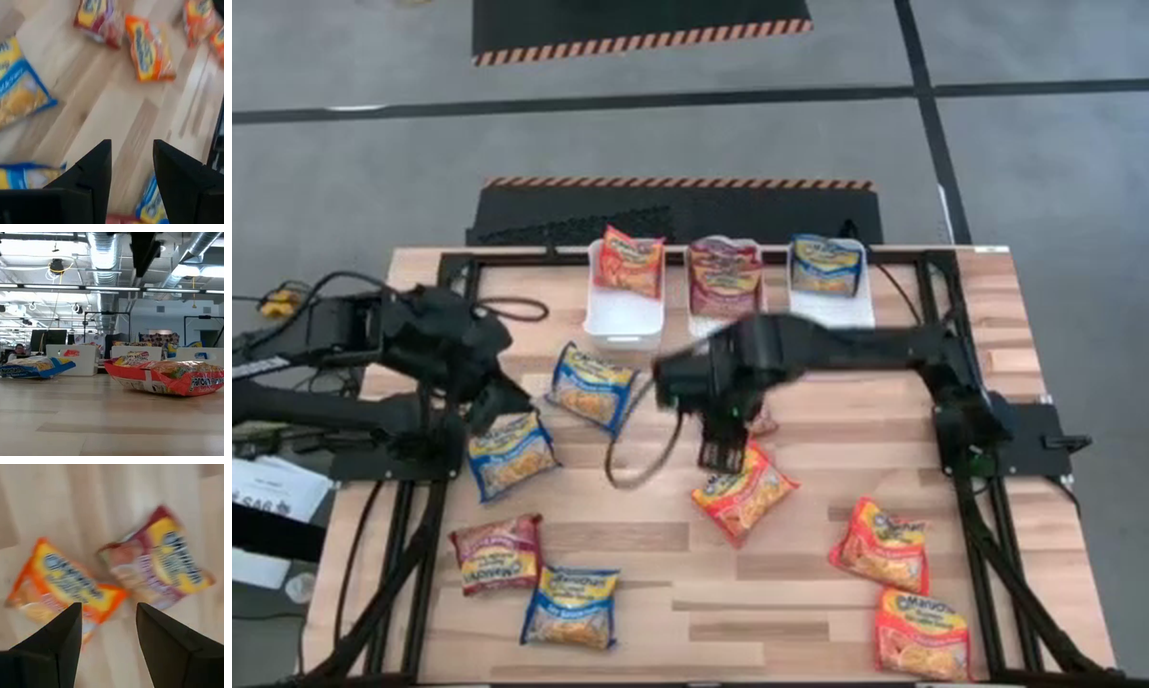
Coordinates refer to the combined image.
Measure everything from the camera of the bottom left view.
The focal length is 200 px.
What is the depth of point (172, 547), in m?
0.24
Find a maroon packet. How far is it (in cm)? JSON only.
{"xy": [163, 569], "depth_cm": 25.3}
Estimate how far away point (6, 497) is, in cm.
27.5
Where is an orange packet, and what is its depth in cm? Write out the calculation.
Position in the image: (60, 588)
Opposite edges: (22, 568), (102, 622)
Apparent size = sqrt((102 - 22)^2 + (622 - 568)^2) = 97 px
True size ≈ 13.1 cm
Depth = focal length * true size / apparent size = 200 * 13.1 / 97 = 27.0 cm
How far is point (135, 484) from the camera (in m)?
0.27
